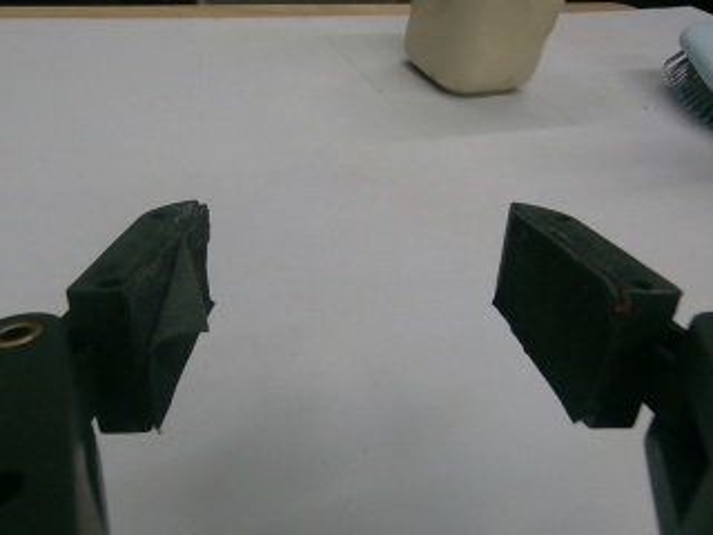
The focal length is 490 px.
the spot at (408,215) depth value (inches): 9.4
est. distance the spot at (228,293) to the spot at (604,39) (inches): 19.6
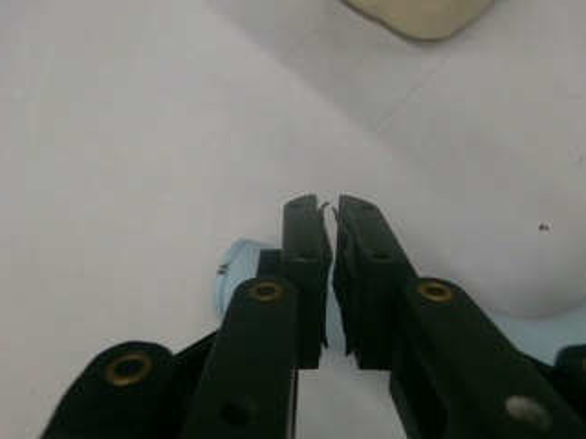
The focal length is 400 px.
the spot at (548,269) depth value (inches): 5.7
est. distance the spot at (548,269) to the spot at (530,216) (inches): 0.8
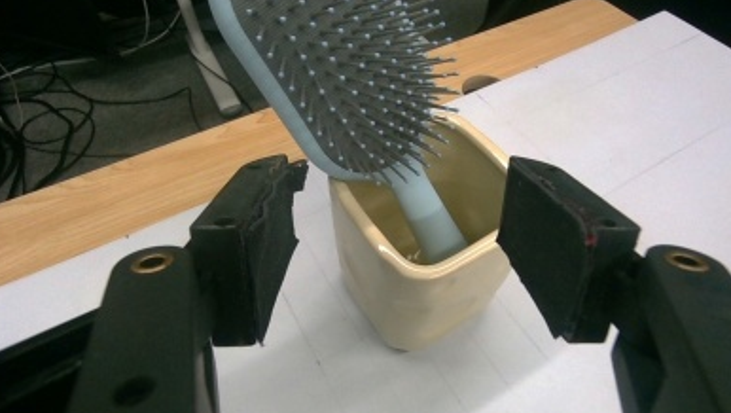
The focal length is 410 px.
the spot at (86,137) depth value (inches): 51.5
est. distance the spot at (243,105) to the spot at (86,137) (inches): 19.3
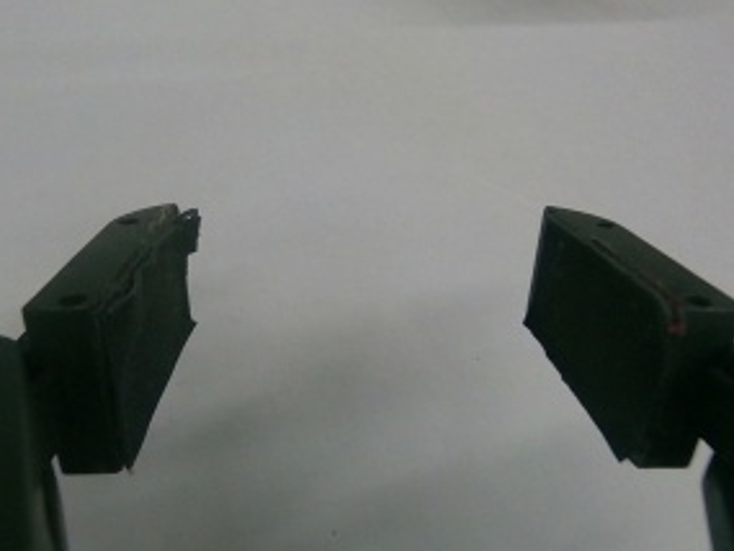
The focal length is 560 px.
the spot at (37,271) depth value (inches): 5.0
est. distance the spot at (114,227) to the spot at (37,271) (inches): 1.8
